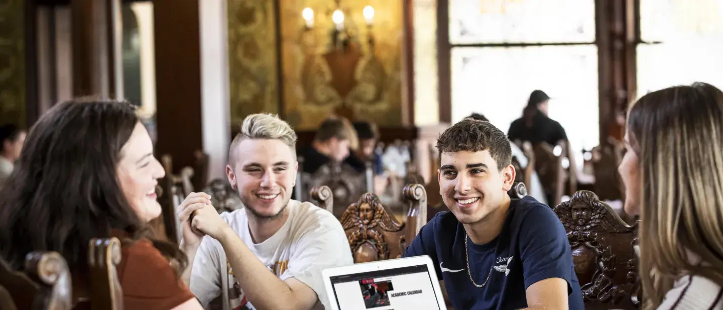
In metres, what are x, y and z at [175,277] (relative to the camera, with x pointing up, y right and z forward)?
(-0.23, -0.35, 1.52)

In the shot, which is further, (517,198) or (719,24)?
(719,24)

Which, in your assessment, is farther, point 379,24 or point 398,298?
point 379,24

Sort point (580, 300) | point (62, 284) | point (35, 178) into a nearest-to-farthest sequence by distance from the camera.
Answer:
1. point (62, 284)
2. point (35, 178)
3. point (580, 300)

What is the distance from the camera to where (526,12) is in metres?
9.43

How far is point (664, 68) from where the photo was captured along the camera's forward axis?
9578mm

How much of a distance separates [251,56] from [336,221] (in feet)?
25.0

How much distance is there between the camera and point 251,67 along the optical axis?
9.66 m

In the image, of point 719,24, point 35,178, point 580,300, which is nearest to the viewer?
point 35,178

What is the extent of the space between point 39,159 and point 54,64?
898 cm

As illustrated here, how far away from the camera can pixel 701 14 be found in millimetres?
9312

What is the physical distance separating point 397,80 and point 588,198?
7217 mm

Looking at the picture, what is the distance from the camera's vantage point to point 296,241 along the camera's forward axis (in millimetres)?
2160

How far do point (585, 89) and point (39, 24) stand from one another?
6.70m

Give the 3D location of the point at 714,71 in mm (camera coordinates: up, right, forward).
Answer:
(994, 4186, 9484)

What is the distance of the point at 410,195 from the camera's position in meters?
2.30

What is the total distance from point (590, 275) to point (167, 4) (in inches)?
163

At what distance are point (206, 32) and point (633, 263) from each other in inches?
164

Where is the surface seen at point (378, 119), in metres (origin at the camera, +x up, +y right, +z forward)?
(0.42, 0.20, 9.46)

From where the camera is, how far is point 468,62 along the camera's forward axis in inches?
373

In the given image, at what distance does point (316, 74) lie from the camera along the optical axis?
9.59m

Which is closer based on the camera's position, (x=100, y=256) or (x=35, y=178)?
(x=100, y=256)

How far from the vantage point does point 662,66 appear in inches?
377
